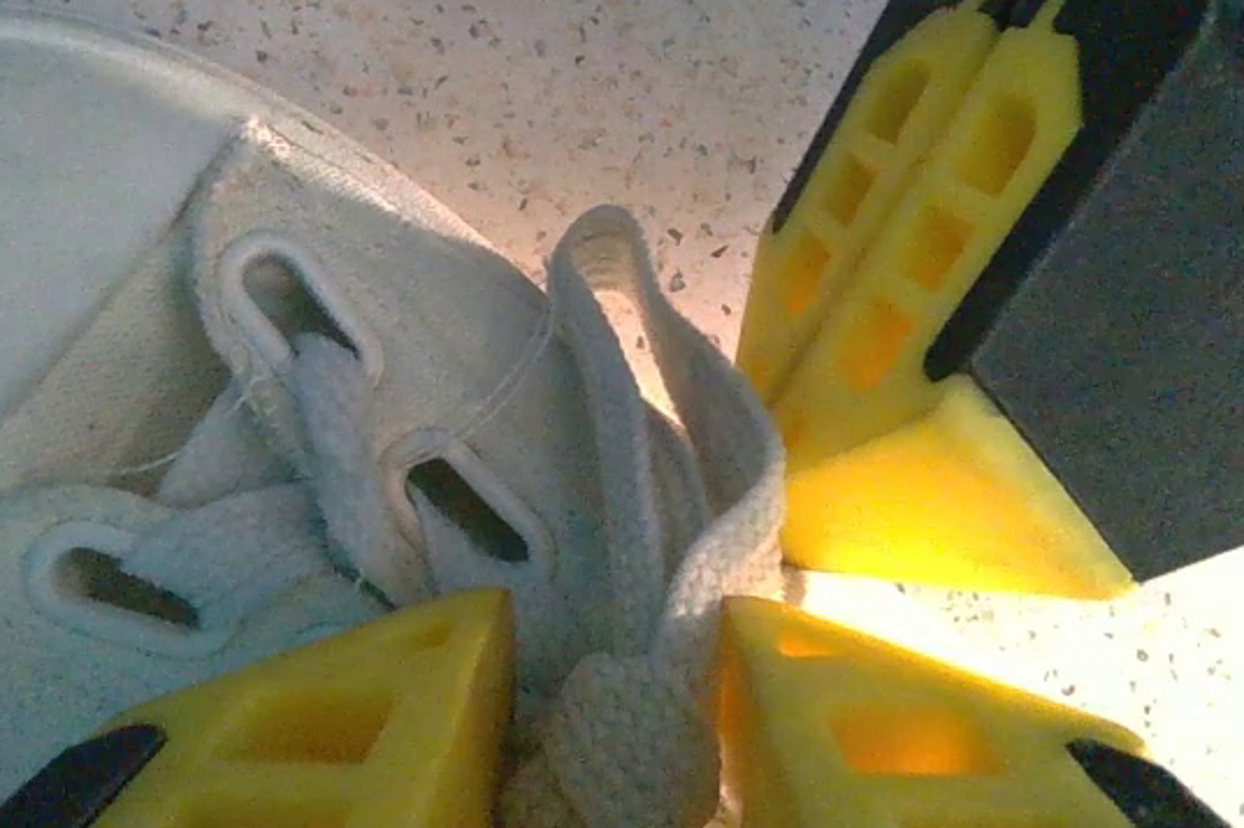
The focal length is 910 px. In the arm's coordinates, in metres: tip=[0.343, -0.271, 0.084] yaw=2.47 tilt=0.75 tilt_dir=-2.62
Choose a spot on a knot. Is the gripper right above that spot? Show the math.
Knot: pixel (618, 787)
Where the gripper would land: (613, 643)
Offset right in the image ≈ -0.003 m
Offset up in the image ≈ -0.010 m
Image right, in the arm's axes = (cos(yaw), sin(yaw)) = (cos(2.47), sin(2.47)) = (-0.783, 0.622)
Image up, in the arm's axes = (-sin(yaw), cos(yaw)) = (-0.622, -0.783)
Move = offset right × image right + offset up × image up = -0.003 × (-0.783, 0.622) + (-0.010) × (-0.622, -0.783) = (0.009, 0.006) m
Target = tip + move = (0.343, -0.271) + (0.009, 0.006) = (0.352, -0.265) m
Distance to move = √(0.009² + 0.006²) = 0.011 m
Lined up (within 0.02 m)? 0.011 < 0.02, so yes
